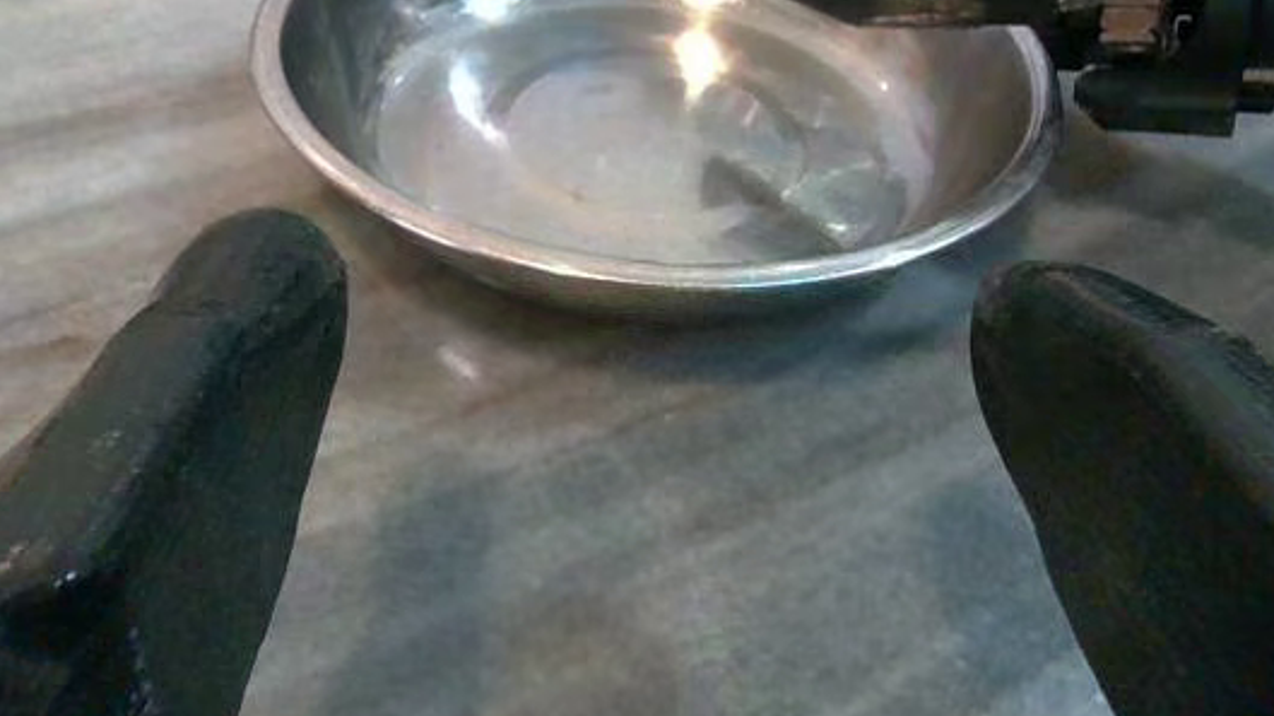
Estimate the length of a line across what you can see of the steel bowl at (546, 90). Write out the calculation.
Physical span ≈ 14.3 cm
Edges: (259, 82), (1059, 107)
Apparent span = √((1059 - 259)² + (107 - 82)²) = 800 px
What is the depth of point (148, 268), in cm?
17.2
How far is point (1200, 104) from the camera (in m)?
0.174
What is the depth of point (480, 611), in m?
0.128
